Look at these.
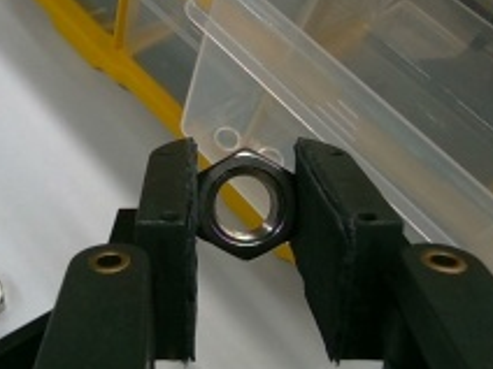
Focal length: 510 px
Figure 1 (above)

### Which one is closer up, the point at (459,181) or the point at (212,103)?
The point at (459,181).

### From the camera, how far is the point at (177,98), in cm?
33.0 centimeters.

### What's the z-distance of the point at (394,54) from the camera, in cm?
21.3 centimeters.

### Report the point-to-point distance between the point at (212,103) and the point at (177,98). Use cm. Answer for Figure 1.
15.7 centimeters.

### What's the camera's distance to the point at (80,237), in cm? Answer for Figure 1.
29.0 centimeters.

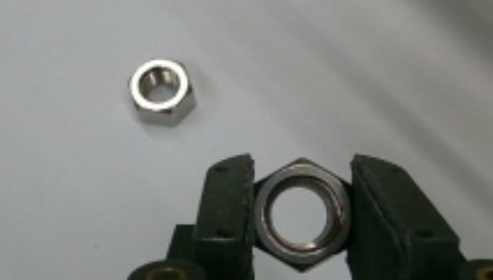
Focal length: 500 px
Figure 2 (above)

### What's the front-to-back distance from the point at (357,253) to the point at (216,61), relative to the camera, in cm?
10.4 centimeters.

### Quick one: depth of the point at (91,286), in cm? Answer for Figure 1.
6.5 centimeters.

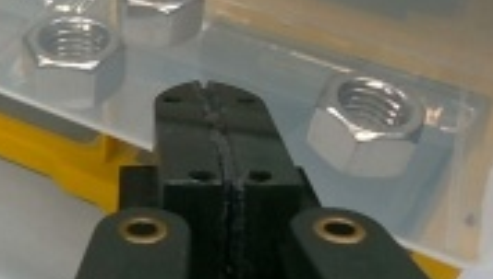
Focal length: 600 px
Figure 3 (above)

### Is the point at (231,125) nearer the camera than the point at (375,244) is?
No.

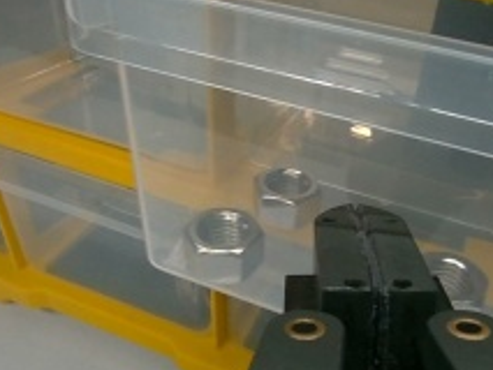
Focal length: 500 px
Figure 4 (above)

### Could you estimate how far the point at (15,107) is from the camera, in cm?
22.2 centimeters.

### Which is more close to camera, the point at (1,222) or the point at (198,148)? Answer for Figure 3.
The point at (198,148).

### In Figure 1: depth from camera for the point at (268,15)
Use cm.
13.1 centimeters.

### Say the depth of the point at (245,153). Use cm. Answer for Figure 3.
9.1 centimeters.

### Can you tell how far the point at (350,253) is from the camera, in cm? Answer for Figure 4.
9.2 centimeters.

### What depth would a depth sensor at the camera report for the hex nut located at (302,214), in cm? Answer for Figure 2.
16.9 centimeters.

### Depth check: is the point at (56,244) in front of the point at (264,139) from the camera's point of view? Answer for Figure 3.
No.

